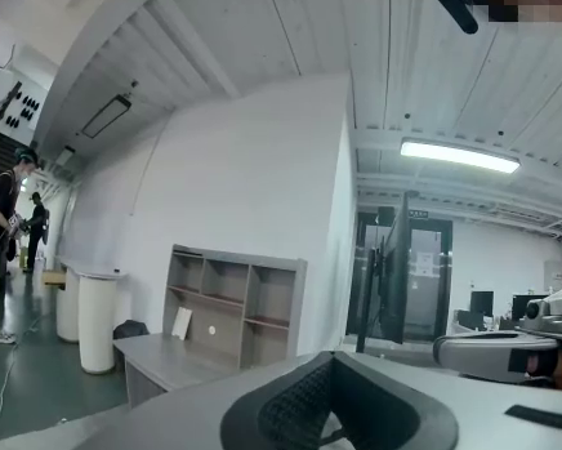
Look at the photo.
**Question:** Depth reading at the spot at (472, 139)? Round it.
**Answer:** ~1.5 meters

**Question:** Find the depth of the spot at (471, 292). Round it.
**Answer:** ~2.1 meters

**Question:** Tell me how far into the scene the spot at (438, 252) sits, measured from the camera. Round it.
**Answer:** ~2.8 meters

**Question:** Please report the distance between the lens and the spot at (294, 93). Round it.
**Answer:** ~1.5 meters

